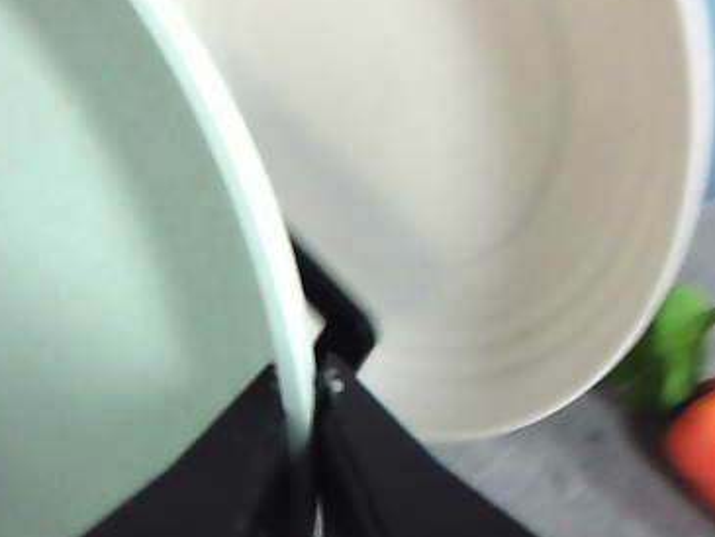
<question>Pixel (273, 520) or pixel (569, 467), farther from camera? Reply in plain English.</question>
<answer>Looking at pixel (273, 520) and pixel (569, 467), the one further back is pixel (569, 467).</answer>
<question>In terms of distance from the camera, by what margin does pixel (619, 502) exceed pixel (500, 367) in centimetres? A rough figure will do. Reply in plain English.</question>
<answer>The depth offset of pixel (619, 502) relative to pixel (500, 367) is 9 centimeters.</answer>
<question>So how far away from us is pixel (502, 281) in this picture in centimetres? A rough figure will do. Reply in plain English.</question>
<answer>Seen from the camera, pixel (502, 281) lies at a depth of 24 centimeters.</answer>
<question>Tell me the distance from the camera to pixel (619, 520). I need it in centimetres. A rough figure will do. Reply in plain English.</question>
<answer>By my estimate, pixel (619, 520) is 33 centimeters from the camera.</answer>
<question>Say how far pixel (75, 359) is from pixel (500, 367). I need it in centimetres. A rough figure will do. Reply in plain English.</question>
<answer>Pixel (75, 359) and pixel (500, 367) sit about 13 centimeters from each other.</answer>
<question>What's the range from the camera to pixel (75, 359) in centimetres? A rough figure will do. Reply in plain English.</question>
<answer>By my estimate, pixel (75, 359) is 16 centimeters from the camera.</answer>
